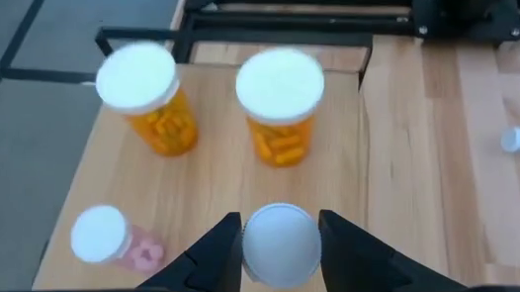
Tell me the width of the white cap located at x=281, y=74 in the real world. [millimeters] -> 44mm
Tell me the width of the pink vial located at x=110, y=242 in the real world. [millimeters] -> 22mm
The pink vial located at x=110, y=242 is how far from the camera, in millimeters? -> 143mm
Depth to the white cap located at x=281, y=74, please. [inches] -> 6.5in
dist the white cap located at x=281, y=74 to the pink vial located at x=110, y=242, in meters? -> 0.115m
